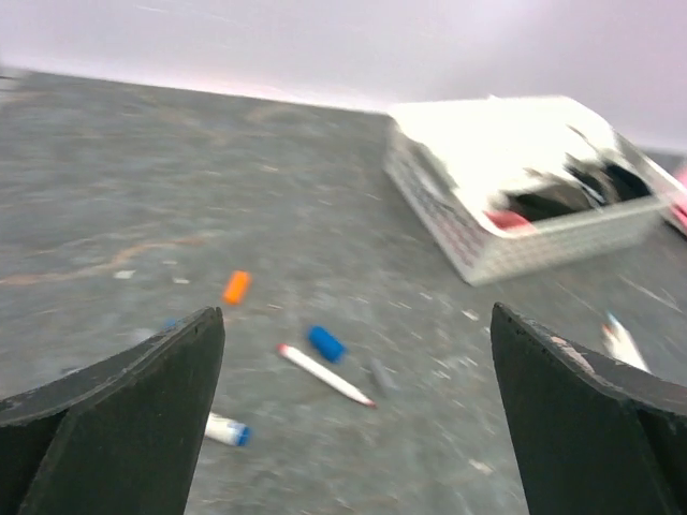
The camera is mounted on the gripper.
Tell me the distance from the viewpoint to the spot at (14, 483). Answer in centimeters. 6.1 centimeters
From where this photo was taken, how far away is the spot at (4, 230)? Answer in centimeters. 41.6 centimeters
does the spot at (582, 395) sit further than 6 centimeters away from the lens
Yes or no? yes
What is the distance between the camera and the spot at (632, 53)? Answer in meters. 0.652 meters
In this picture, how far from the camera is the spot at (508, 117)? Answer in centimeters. 51.2 centimeters
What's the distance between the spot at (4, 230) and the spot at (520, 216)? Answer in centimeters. 45.5 centimeters
